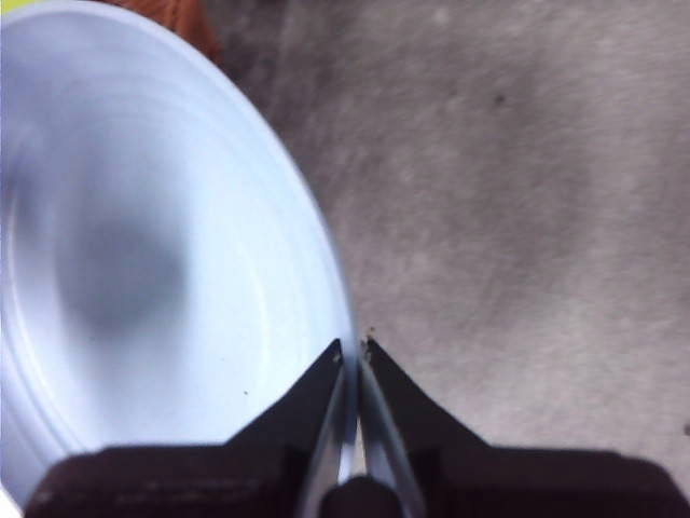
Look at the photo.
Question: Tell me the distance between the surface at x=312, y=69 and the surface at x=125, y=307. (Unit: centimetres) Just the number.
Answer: 17.9

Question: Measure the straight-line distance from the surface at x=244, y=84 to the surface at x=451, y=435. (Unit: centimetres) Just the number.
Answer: 28.0

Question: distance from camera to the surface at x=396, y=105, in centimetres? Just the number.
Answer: 26.6

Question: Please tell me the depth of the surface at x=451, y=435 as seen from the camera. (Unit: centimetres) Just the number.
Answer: 8.3

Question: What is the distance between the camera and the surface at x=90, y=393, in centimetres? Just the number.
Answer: 18.8

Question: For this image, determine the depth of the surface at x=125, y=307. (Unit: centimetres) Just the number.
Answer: 18.2

